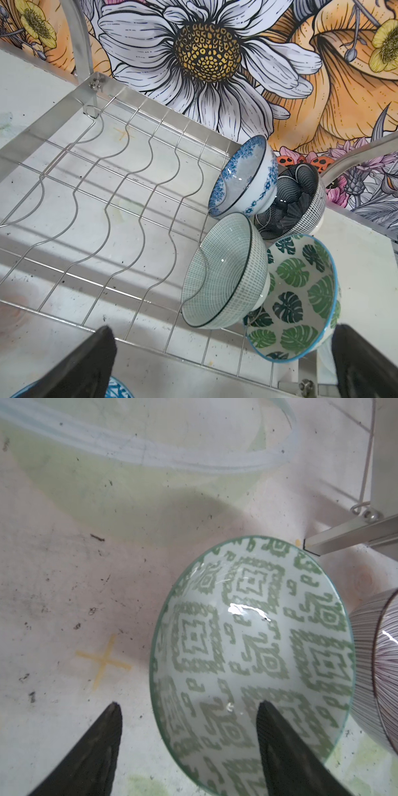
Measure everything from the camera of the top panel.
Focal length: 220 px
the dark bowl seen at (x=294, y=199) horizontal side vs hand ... Right.
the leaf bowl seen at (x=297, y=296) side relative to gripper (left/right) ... Right.
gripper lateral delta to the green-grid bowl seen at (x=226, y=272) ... 0.5 cm right.
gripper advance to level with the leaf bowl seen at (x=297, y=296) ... 13.3 cm.
